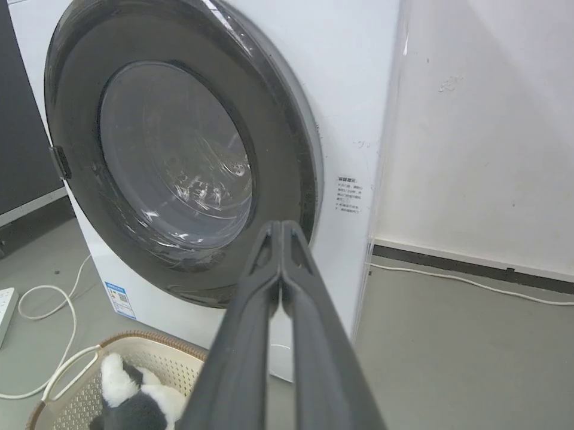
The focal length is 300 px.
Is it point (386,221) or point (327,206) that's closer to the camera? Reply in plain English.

Point (327,206) is the nearer one.

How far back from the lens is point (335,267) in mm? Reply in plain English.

421 mm, roughly.

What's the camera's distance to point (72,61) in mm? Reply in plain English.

392 mm.

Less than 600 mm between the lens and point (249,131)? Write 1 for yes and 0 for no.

1

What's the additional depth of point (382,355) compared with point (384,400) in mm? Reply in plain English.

My estimate is 97 mm.

